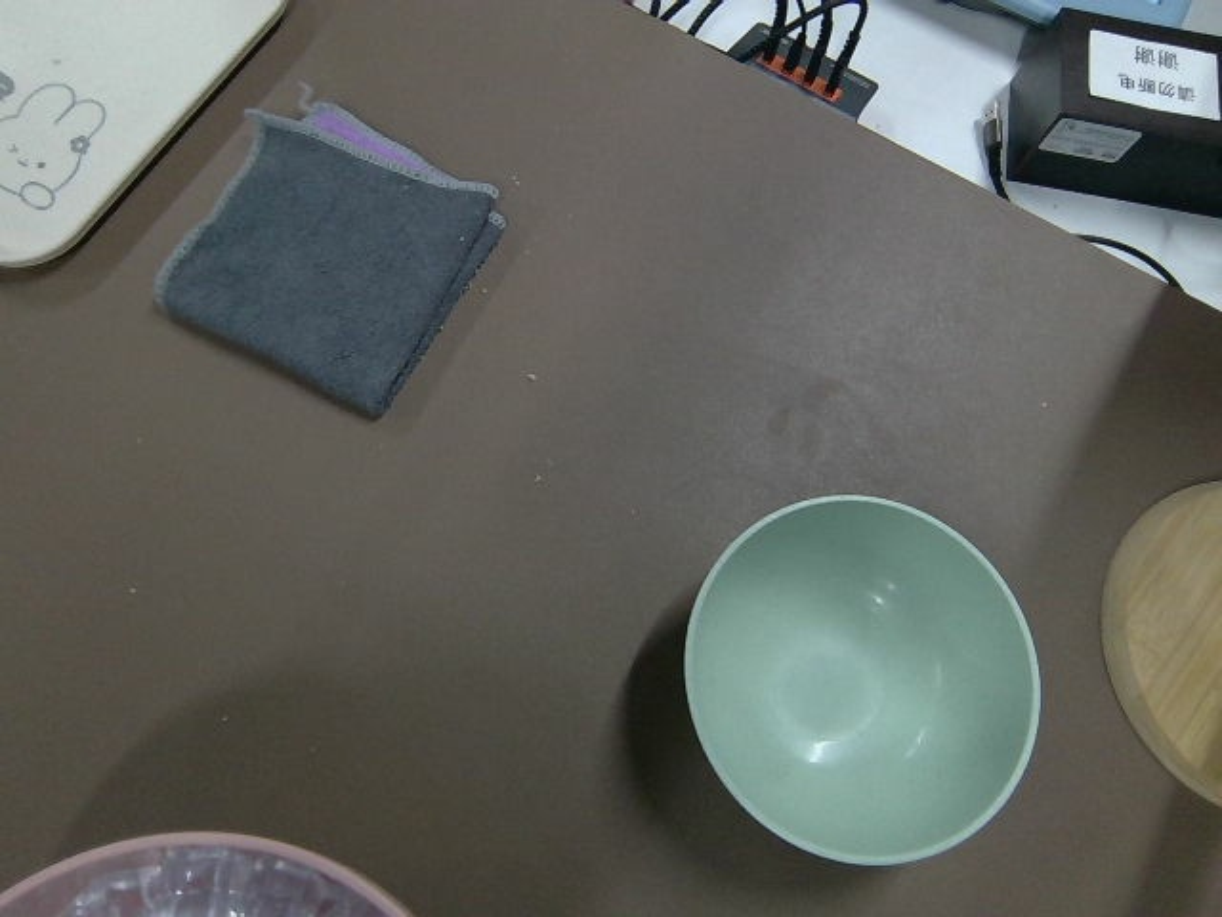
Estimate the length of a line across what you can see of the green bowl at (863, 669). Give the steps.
Real size ≈ 13.4 cm
Edges: (863, 497), (863, 864)
Apparent size = 864 - 497 = 367 px
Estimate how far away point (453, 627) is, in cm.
38.2
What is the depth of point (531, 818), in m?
0.36
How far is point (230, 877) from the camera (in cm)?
28.6
